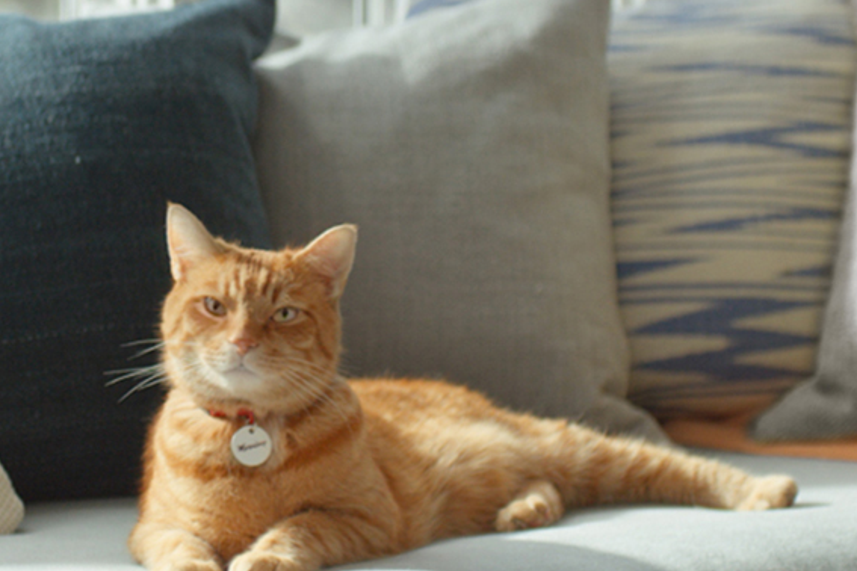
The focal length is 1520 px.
how far apart the cat near [351, 441] and the dark navy pillow near [55, 204]
Give it in feet. Answer in JSON.
Answer:
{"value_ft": 1.2}
Please tell me the depth of the cat near [351, 441] as seen from the camera. Give it in feet. Answer in JSON.
Answer:
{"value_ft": 4.0}
Pixel [201, 434] or pixel [791, 91]: which one is farther away from the camera? Answer in JSON.
Answer:
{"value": "pixel [791, 91]"}
So how far away from us is the dark navy pillow near [55, 204] in this picture, in feet? Answer in JSON.
Answer:
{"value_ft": 4.4}
Estimate how far from the lens pixel [53, 343] is. Give it in feet. Answer in JSON.
Answer:
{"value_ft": 4.4}
how far away is pixel [519, 253] from the camera in this shot
Give it in feet. Answer in JSON.
Answer:
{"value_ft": 5.0}
